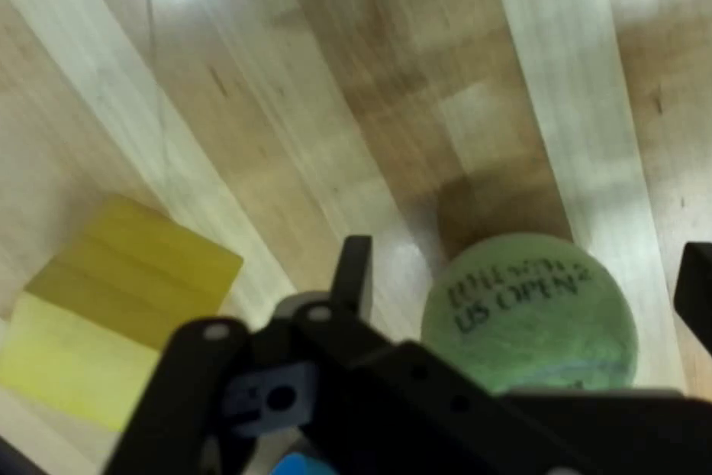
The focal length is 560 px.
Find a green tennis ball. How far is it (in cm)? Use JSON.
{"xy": [529, 327], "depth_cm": 14.7}
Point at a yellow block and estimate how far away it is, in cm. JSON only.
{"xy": [139, 277], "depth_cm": 17.9}
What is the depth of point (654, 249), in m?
0.196
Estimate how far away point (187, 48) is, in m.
0.170
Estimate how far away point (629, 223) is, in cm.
19.1
